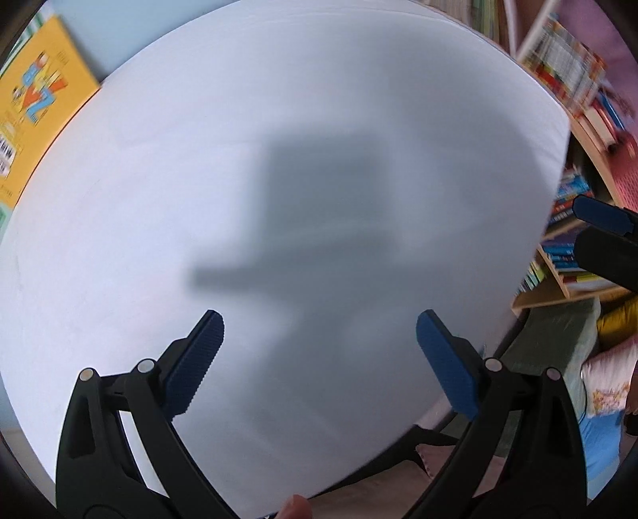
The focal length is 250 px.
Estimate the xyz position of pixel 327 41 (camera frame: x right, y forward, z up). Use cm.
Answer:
(1.0, 23.9, 28.0)

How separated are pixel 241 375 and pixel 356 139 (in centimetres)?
20.7

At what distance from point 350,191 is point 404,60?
8.78 inches

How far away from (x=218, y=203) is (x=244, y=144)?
59 millimetres

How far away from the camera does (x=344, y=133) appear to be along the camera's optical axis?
0.641 feet

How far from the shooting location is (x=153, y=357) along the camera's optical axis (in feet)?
0.49

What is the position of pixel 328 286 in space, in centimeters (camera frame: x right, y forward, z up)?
(0.6, 16.5, -2.4)

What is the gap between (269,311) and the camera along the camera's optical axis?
161 millimetres

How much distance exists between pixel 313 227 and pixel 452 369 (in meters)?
0.13

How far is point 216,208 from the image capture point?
7.02 inches

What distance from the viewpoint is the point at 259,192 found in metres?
0.18

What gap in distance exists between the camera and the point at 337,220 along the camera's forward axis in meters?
0.18

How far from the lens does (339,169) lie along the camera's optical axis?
7.35 inches

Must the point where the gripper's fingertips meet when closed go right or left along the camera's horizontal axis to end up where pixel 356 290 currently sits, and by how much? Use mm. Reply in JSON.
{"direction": "right", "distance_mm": 25}

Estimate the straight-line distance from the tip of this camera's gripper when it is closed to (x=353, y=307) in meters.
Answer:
0.04

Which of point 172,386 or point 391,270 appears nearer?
point 172,386

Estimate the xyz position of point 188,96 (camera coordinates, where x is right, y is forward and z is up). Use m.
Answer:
(-0.154, 0.214, 0.180)

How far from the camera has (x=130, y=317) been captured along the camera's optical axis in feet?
0.51

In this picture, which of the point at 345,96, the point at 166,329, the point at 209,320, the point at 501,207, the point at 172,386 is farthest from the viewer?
the point at 345,96

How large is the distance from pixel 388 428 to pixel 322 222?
0.16 meters

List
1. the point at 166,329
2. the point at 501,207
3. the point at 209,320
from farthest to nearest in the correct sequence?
the point at 501,207
the point at 166,329
the point at 209,320

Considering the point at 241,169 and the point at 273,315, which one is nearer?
the point at 273,315

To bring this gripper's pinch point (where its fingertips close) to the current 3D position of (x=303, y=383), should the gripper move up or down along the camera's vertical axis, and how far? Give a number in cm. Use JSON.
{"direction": "down", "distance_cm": 5.5}

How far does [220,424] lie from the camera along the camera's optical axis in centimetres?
14.0

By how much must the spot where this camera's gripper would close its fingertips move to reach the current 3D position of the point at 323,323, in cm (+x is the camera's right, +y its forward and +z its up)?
(0.3, 2.9, -1.4)

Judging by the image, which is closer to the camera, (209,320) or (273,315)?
(209,320)

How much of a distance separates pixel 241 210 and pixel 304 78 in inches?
6.42
